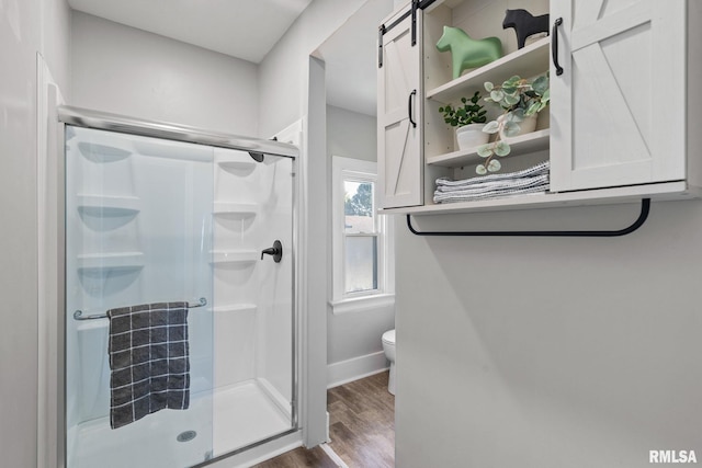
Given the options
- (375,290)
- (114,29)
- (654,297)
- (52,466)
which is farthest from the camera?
(375,290)

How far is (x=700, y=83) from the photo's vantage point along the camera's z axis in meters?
0.57

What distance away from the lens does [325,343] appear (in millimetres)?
2012

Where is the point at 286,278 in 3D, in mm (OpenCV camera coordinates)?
(-409, 287, 2070)

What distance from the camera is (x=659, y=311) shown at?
682mm

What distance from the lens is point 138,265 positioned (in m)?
1.61

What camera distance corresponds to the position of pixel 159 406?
1590 mm

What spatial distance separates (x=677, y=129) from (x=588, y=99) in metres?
0.16

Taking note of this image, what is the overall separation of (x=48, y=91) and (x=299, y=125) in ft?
3.70

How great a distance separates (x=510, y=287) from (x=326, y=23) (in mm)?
1633

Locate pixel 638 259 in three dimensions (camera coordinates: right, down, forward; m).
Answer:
(0.63, 0.06, 0.71)

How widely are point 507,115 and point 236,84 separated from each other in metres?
2.31

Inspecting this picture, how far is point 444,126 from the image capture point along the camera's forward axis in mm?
1081

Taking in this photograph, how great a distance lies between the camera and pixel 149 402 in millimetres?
1560

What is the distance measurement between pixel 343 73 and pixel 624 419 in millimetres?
2320

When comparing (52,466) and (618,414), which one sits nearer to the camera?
(618,414)

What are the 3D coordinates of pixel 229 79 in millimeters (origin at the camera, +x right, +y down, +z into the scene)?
(-937, -1196, 2510)

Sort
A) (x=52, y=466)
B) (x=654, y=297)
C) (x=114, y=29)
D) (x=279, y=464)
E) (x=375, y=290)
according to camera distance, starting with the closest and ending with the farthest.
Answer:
(x=654, y=297) < (x=52, y=466) < (x=279, y=464) < (x=114, y=29) < (x=375, y=290)

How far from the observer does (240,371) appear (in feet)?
7.03

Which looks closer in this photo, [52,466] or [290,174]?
[52,466]

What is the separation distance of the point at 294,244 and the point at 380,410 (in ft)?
4.49

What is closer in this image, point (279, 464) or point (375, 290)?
point (279, 464)

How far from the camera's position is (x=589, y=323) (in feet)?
2.58
